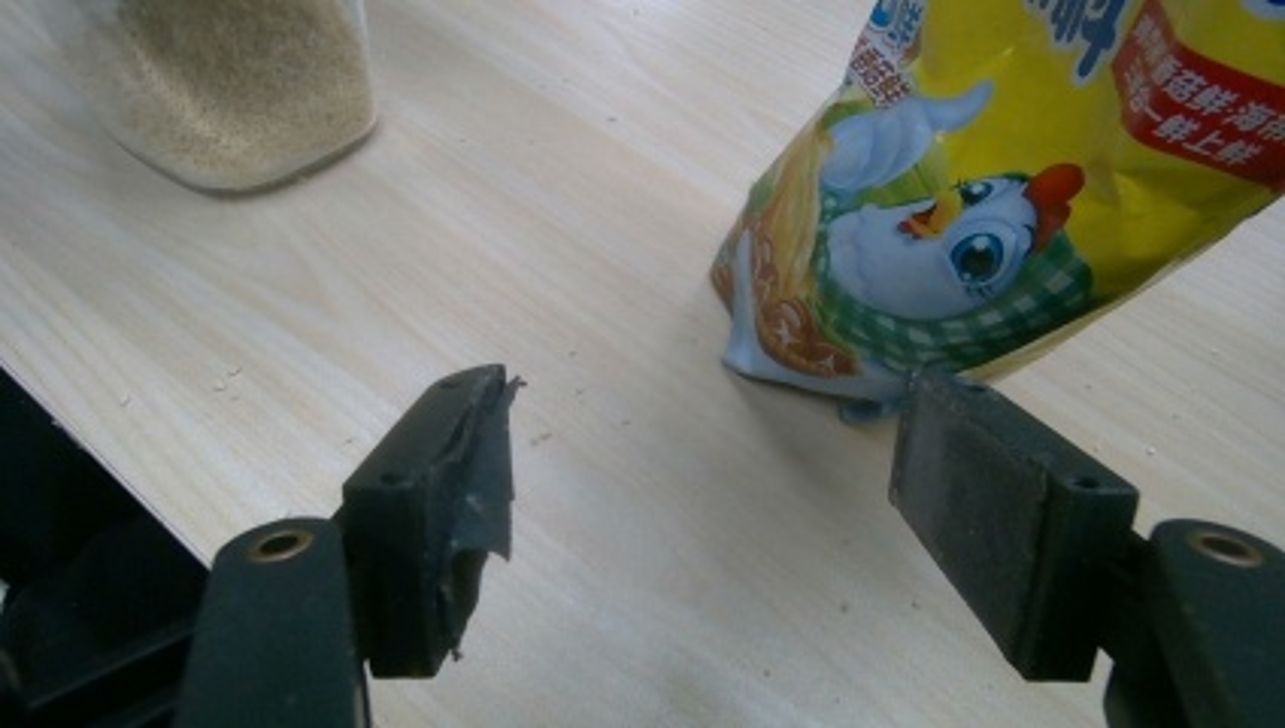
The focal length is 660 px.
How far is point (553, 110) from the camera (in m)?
0.257
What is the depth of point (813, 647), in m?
0.152
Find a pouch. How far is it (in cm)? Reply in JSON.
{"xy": [1028, 168], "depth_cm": 11.9}
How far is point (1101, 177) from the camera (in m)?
0.103
